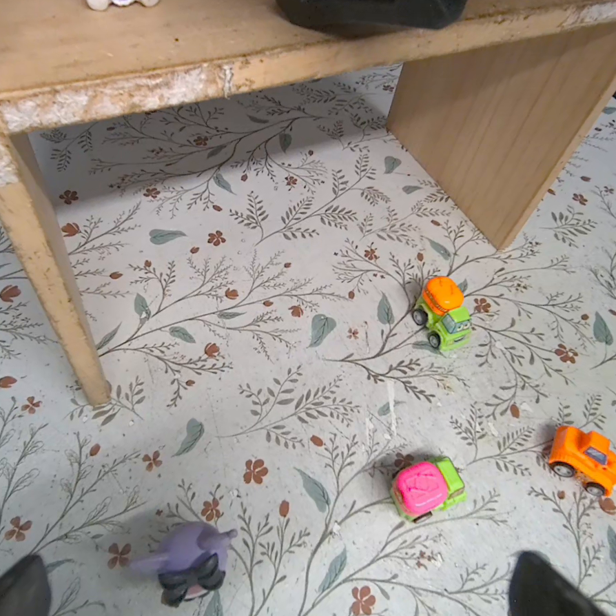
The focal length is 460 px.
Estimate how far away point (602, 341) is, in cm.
40.3
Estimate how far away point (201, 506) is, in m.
0.296
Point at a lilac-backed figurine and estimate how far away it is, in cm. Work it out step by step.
Location: (188, 563)
Edge pixels: (169, 531), (216, 588)
Size in pixels = sqrt((216 - 169)^2 + (588 - 531)^2) = 74 px
Real size ≈ 3.6 cm
Depth = focal length * real size / size in pixels = 460 * 3.6 / 74 = 22.4 cm
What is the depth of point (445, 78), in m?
0.445
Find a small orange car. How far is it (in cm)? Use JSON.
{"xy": [583, 457], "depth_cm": 31.6}
